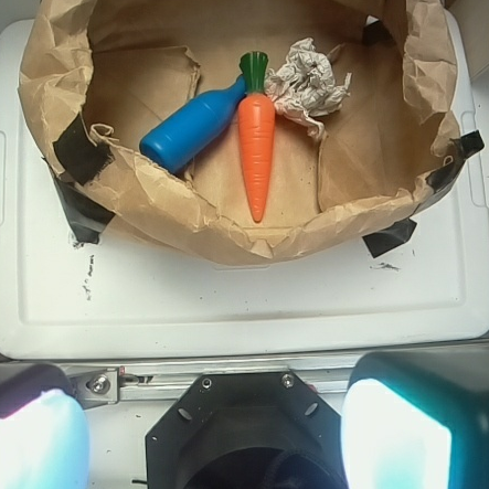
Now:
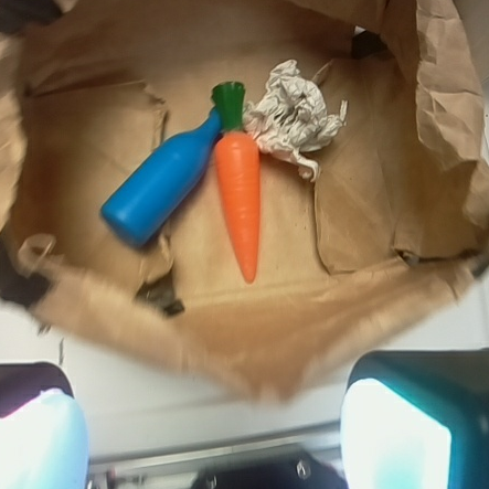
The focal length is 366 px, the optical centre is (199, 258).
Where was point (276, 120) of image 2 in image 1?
[291, 86]
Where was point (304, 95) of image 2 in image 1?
[315, 64]
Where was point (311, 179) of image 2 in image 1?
[317, 136]
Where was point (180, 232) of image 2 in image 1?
[202, 174]
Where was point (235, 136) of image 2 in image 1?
[257, 96]
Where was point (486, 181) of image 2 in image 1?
[450, 126]
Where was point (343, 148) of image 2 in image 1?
[348, 119]
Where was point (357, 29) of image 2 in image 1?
[368, 20]
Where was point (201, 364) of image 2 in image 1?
[212, 224]
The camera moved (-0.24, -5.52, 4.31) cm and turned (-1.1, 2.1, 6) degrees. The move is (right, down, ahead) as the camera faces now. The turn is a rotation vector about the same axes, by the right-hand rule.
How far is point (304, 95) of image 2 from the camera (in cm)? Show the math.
Match in image 1: (315, 64)
Lens distortion: too large to triangulate
Depth by eye ≈ 20.8 cm
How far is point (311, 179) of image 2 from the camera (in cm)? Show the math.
Match in image 1: (317, 136)
Lens distortion: small
Corrected for the turn = (317, 136) rotated by (1.1, -2.1, -6) degrees = (289, 119)
Parallax in y = 119 - 179 = -60 px
Pixels from centre = 119 - 258 = -139 px
Depth = (focal length · move down - pixels from centre · move ahead) / parallax = (366 · (-5.52) - (-139) · 4.31) / (-60) = (-2020.32 - (-599.09)) / (-60) = -1421.23 / (-60) = 23.7 cm
